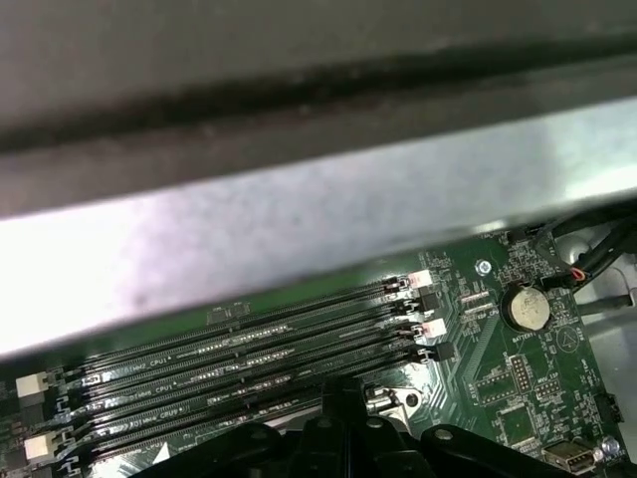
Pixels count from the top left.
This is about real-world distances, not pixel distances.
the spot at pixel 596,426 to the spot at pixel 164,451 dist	194 millimeters
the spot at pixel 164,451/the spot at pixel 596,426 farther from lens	The spot at pixel 596,426
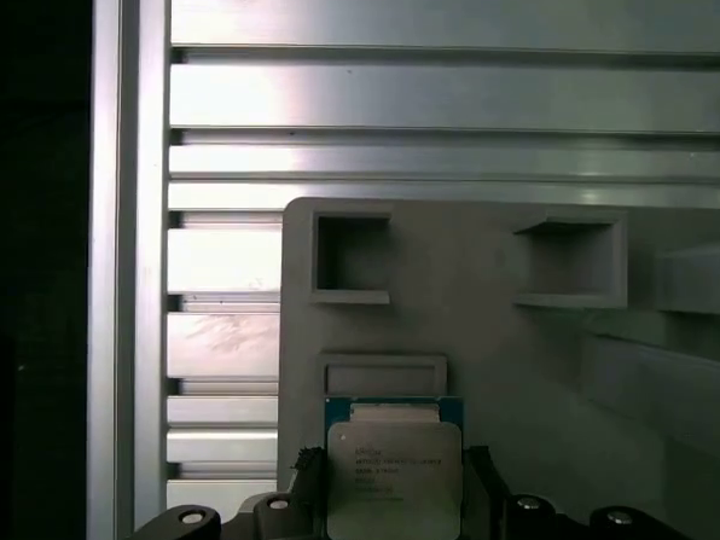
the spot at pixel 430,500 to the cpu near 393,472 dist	15 millimeters
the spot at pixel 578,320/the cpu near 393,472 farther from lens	The spot at pixel 578,320
